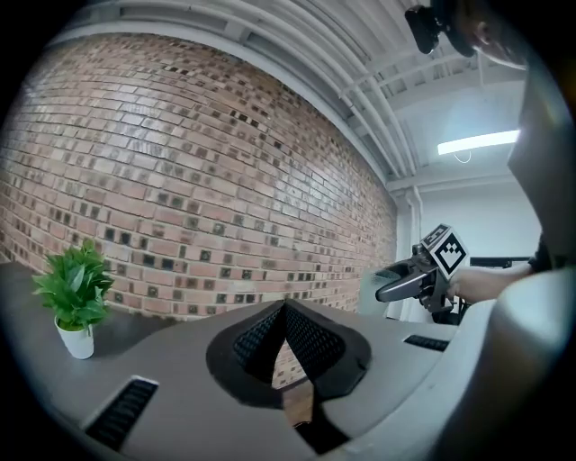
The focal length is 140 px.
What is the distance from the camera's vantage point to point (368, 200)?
4.690 feet

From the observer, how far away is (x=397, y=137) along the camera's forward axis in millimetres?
1149

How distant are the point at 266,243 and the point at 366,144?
6.456ft

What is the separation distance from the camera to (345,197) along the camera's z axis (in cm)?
110.8

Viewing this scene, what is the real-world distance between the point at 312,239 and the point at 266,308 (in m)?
0.79

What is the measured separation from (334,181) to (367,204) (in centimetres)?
66.4

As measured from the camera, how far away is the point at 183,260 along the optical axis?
1.474ft

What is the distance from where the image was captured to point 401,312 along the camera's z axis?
1.69 metres

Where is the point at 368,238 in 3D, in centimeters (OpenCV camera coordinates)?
(90.1, 10.3, 138.0)

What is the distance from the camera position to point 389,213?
197.7cm

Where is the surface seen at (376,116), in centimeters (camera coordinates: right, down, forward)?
(88.4, -111.9, 97.0)

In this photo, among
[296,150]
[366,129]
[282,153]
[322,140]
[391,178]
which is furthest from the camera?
[391,178]

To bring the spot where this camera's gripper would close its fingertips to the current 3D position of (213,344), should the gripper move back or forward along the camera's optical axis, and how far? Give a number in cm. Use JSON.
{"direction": "back", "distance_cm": 6.6}

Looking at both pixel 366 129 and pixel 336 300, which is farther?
pixel 366 129

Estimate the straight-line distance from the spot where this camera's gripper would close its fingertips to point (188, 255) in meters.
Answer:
0.54

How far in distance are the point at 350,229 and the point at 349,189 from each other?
368 millimetres

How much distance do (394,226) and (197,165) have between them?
2977mm

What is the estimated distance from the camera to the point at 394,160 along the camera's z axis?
1501 mm

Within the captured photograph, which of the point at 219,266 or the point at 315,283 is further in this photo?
the point at 315,283

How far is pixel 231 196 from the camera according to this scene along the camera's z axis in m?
0.57

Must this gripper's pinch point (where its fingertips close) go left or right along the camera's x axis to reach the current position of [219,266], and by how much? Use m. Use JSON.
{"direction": "left", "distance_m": 0.300}

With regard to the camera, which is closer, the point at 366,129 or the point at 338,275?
the point at 338,275

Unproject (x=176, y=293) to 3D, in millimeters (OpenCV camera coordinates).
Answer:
(-442, 260, 422)

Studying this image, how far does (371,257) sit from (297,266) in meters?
1.13

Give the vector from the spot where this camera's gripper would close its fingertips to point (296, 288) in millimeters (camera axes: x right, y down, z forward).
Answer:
(45, 303, 659)

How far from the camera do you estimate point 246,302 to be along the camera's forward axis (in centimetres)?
59.0

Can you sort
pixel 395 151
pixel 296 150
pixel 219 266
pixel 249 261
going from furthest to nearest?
pixel 395 151
pixel 296 150
pixel 249 261
pixel 219 266
